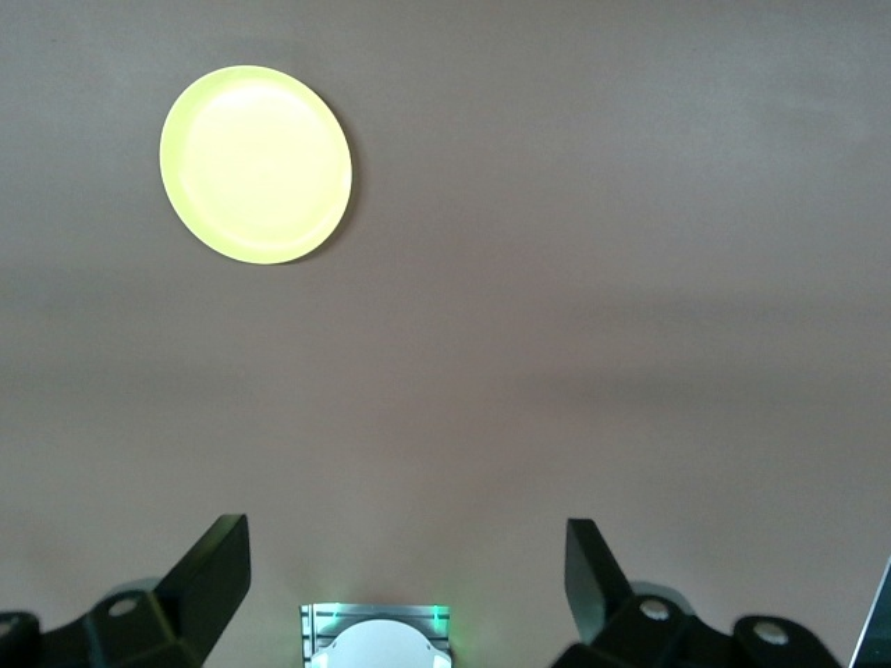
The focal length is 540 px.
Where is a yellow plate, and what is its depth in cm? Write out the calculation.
Pixel: (255, 152)
Endpoints: (183, 92), (327, 235)
Size in the image = √((327 - 183)² + (235 - 92)²) = 203 px
True size ≈ 18.6 cm
Distance = focal length × true size / size in the image = 540 × 18.6 / 203 = 49.5 cm
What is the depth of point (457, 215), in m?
0.557
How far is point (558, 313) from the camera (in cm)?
59.2
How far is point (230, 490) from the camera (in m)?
0.651
